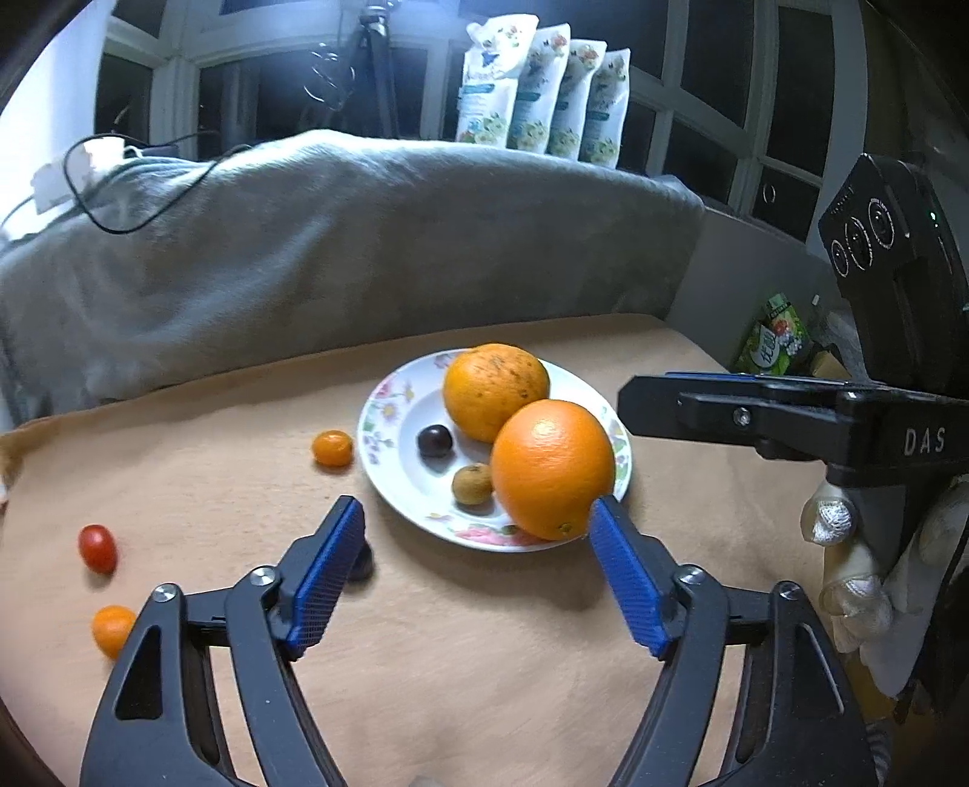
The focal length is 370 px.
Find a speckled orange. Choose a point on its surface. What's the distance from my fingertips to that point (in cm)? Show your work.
Where the fingertips would meet: pixel (476, 499), depth ≈ 13.1 cm
Speckled orange: pixel (494, 388), depth ≈ 22.9 cm
Ahead = object depth - fingertip depth = 22.9 - 13.1 = 9.8 cm
Right of the fingertips ≈ 1.1 cm
Down from the fingertips ≈ -4.4 cm
Total distance = √(ahead² + right² + down²) = √(9.8² + 1.1² + (-4.4)²) = 10.8 cm
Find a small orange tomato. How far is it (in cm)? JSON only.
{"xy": [332, 448], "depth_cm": 22.5}
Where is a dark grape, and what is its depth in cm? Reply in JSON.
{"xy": [435, 441], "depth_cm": 23.7}
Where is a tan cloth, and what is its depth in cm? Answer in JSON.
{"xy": [455, 666], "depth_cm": 14.6}
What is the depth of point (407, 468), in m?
0.22
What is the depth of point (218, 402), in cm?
25.5
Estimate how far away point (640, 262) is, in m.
0.39
